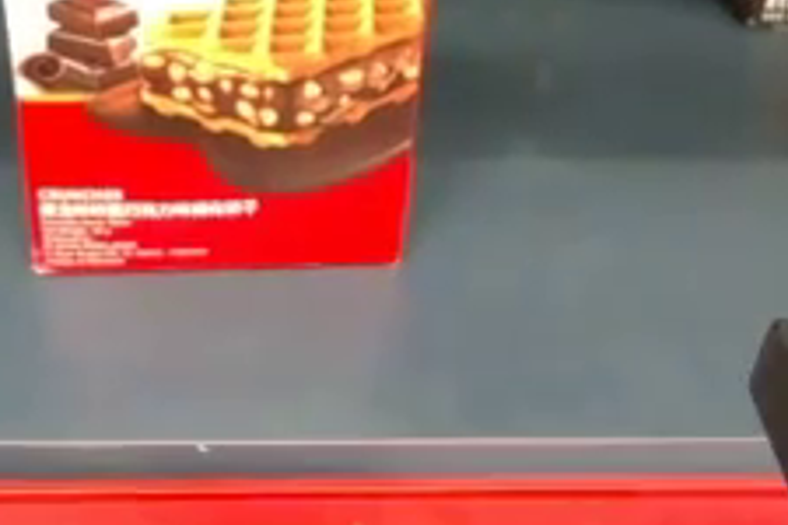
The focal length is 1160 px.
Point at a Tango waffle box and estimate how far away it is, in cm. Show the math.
Pixel: (215, 5)
Edges: (5, 17), (429, 17)
Size in pixels = 429 - 5 = 424 px
True size ≈ 9.7 cm
Depth = focal length * true size / size in pixels = 1160 * 9.7 / 424 = 26.5 cm
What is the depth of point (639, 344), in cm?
28.1
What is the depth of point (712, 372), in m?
0.271
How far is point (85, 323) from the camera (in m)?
0.289
